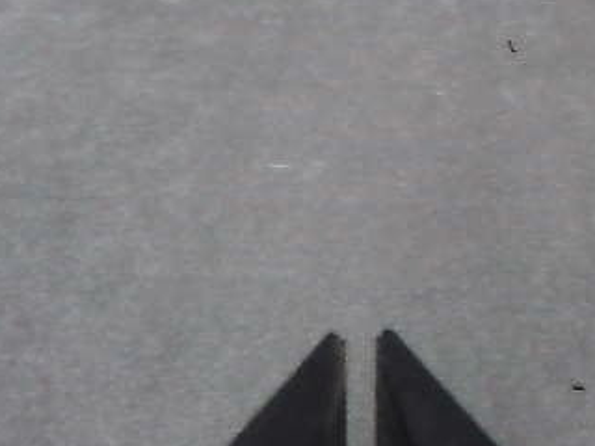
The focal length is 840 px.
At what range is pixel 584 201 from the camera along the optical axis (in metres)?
0.34

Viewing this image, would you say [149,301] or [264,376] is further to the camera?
[149,301]

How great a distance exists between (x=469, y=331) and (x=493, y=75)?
0.634ft

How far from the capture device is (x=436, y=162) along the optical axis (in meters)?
0.37

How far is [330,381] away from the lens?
107mm

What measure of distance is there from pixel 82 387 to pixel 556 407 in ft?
0.49

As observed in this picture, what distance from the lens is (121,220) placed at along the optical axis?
1.155ft

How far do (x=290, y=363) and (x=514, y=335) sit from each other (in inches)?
3.00

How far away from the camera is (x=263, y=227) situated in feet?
1.13

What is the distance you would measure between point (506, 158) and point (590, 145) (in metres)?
0.04

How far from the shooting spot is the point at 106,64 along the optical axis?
18.47 inches

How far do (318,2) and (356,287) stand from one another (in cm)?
26.8

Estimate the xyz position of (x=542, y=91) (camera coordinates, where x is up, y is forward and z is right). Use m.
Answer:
(0.067, 0.421, 0.125)

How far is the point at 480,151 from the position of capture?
37.9 centimetres

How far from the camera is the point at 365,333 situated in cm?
29.3

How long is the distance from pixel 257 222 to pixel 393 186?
0.201 feet

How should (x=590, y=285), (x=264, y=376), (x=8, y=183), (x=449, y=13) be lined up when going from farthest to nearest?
(x=449, y=13), (x=8, y=183), (x=590, y=285), (x=264, y=376)

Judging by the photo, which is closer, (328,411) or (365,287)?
(328,411)

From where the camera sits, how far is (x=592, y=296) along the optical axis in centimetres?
29.9

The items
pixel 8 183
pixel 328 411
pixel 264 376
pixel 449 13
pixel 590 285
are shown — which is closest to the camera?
pixel 328 411

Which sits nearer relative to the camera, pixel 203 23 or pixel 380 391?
pixel 380 391

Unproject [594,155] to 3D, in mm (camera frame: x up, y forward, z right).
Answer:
(30, 372, 134)

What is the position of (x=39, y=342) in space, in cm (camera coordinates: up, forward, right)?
(-4.0, 30.0, -8.7)
